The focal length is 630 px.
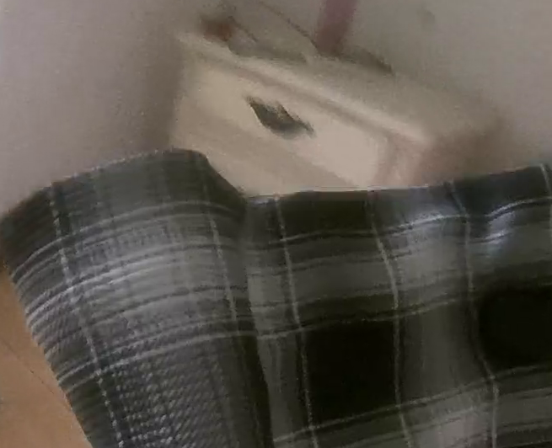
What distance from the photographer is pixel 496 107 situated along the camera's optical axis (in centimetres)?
125.9

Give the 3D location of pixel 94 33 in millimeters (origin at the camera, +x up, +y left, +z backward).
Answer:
(405, 359, -1220)

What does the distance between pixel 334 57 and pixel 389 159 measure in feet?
1.323

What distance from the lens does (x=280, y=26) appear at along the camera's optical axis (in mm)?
1312

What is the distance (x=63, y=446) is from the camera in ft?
3.172

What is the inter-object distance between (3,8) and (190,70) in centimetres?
38.9

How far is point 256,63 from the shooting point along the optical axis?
45.61 inches

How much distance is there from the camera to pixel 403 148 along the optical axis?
3.273 feet

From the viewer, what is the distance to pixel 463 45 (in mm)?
1270

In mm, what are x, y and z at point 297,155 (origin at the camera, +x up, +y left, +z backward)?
(125, -38, -1131)

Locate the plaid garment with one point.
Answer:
(388, 354)

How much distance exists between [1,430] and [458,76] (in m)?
1.144

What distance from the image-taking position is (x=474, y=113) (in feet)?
4.128

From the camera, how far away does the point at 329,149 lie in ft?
3.555
